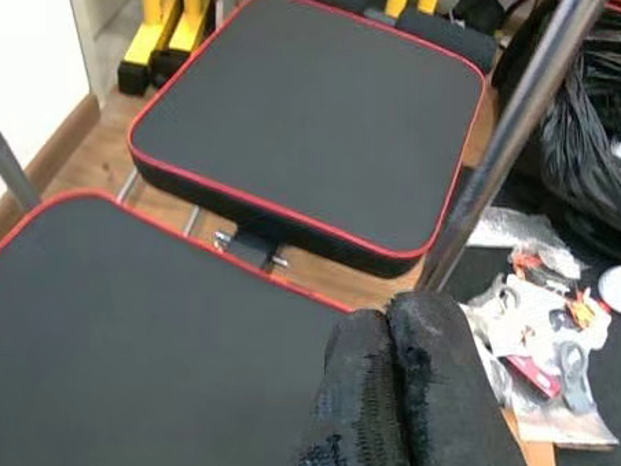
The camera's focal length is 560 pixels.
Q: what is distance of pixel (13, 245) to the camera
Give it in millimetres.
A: About 413 mm.
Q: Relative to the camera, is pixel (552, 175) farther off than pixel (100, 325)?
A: yes
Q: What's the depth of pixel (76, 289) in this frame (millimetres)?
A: I'd say 396 mm.
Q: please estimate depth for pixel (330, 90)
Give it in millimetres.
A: I'd say 560 mm.
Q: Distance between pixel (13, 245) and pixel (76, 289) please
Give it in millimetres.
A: 61 mm or so.
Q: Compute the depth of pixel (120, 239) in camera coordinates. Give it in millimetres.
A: Pixel (120, 239) sits about 424 mm away.
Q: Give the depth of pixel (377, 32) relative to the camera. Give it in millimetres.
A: The depth is 627 mm.
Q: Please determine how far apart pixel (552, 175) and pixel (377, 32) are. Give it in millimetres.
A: My estimate is 507 mm.
